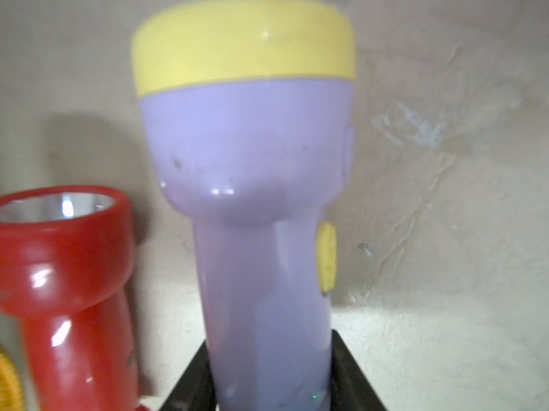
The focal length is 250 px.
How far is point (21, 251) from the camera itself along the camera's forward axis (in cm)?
7.3

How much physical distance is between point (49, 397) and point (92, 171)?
0.280ft

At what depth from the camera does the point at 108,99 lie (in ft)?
0.335

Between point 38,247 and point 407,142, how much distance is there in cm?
12.6

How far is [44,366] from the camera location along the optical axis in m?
0.091

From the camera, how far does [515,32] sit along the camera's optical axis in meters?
0.081

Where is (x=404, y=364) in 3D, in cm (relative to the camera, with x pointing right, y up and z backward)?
(6.0, -6.8, -11.3)

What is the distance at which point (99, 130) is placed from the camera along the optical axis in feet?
0.346

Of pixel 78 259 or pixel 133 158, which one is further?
pixel 133 158

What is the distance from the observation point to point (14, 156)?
0.114m

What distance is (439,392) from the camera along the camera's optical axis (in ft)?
0.374

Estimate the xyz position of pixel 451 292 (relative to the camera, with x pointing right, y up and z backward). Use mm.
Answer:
(73, -34, -103)

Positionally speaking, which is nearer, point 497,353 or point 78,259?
point 78,259

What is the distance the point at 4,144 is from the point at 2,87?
23mm

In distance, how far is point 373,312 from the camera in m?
0.109

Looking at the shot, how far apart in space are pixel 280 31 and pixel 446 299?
4.42 inches

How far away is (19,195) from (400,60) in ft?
0.481

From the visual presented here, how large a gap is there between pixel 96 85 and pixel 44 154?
41 mm

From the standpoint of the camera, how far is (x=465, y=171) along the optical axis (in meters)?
0.092

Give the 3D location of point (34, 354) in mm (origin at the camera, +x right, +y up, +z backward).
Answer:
(-89, -51, -90)
